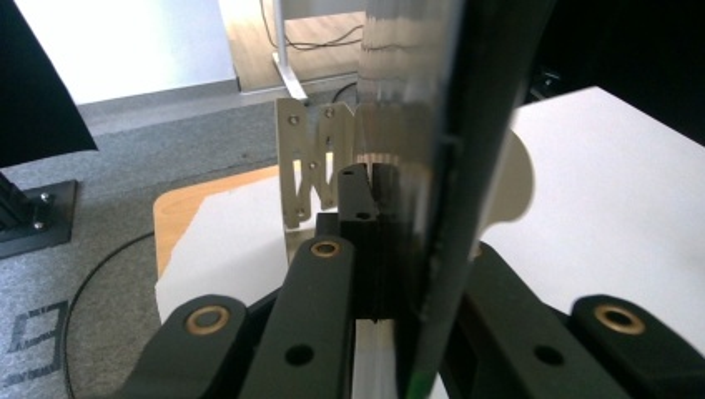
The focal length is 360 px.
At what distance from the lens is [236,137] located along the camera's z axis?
5.256 feet

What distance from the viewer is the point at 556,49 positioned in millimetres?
1658

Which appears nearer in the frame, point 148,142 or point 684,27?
point 684,27

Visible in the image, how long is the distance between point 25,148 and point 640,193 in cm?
157.0

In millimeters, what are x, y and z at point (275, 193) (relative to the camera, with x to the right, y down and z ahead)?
(-98, -8, 455)

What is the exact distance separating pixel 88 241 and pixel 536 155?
135.0 cm

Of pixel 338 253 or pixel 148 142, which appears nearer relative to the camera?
pixel 338 253

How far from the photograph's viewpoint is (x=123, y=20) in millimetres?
1429

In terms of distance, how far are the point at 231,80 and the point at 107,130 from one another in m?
0.60

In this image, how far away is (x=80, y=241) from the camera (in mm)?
1198

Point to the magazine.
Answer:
[433, 206]

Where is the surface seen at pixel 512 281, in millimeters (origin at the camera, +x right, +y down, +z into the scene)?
(31, 16, 69)

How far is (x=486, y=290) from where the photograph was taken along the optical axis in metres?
0.07

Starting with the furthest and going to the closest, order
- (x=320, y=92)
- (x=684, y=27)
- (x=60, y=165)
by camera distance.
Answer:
(x=320, y=92) → (x=60, y=165) → (x=684, y=27)

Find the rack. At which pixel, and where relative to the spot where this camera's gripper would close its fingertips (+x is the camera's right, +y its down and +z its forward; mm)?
(311, 167), offset (-49, -34, 237)

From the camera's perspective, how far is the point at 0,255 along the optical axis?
1.14 m

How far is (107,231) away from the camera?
1.23 meters

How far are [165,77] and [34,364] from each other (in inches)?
48.25

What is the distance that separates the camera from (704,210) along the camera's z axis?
0.46 meters
